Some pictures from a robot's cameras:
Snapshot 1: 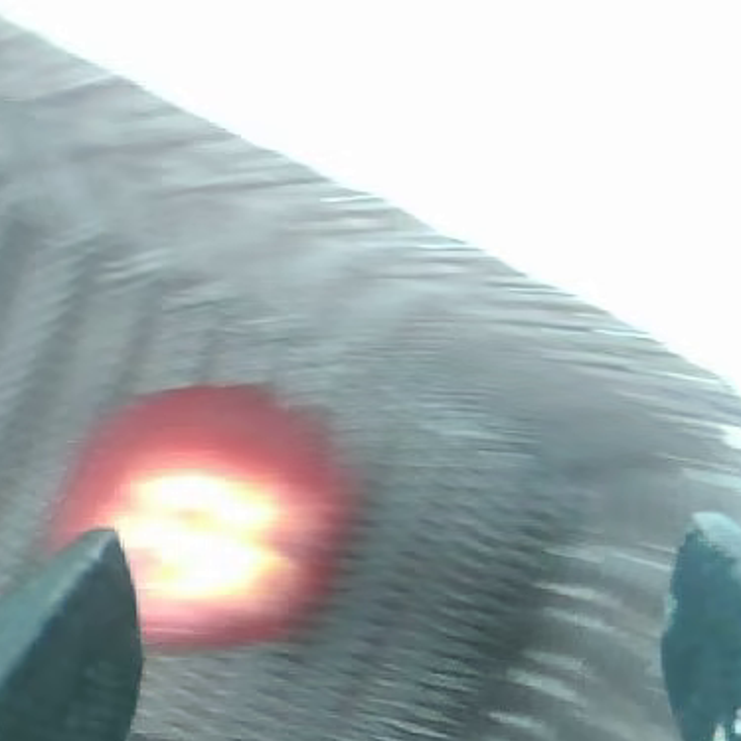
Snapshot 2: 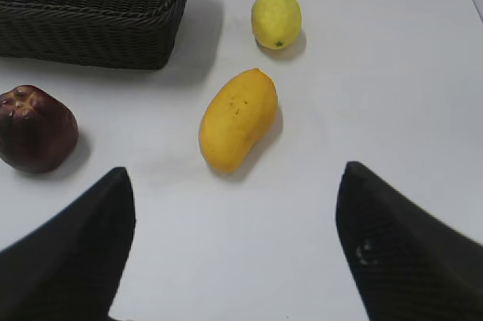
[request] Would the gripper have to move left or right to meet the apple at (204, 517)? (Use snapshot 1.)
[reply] Left.
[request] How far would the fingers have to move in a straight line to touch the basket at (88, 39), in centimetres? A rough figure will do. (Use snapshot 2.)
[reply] 34 cm.
